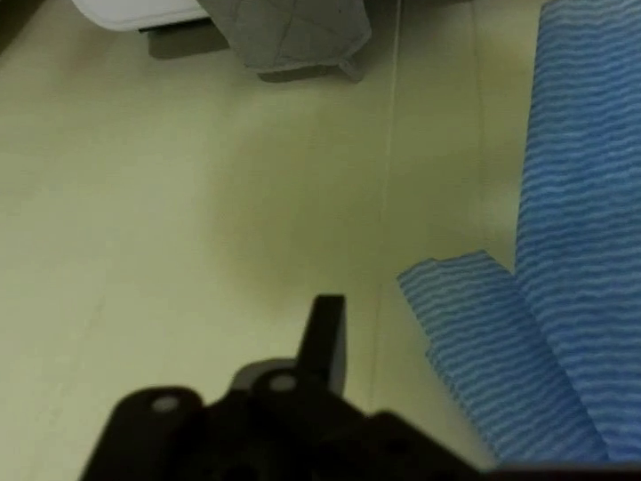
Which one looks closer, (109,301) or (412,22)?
(109,301)

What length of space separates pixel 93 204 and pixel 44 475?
0.957 ft

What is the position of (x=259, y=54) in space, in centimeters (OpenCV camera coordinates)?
(-6.2, -19.3, 69.3)

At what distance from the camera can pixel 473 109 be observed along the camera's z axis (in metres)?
0.602

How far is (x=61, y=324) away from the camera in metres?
0.572

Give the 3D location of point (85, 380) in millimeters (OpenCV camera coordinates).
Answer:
(-177, 107, 518)

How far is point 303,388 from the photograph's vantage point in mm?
114

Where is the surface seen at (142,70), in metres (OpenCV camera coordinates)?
(-0.222, -0.214, 0.858)

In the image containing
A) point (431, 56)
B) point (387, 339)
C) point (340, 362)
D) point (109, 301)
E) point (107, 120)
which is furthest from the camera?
point (107, 120)

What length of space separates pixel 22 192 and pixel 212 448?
0.699m

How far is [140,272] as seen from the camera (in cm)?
58.9

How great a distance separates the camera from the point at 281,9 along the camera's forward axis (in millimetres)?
657

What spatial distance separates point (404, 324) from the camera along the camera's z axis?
18.16 inches

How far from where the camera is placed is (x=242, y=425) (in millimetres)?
114

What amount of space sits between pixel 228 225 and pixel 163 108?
0.804 feet

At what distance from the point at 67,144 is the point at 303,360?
0.725m

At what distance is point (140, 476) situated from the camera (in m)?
0.094

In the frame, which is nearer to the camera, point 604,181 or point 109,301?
point 604,181

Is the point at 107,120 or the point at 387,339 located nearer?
the point at 387,339

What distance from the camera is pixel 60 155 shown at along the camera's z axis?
0.771 meters

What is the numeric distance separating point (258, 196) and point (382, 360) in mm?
230

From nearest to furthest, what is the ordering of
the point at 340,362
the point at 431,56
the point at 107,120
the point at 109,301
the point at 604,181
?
the point at 340,362 < the point at 604,181 < the point at 109,301 < the point at 431,56 < the point at 107,120

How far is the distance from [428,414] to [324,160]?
289 mm
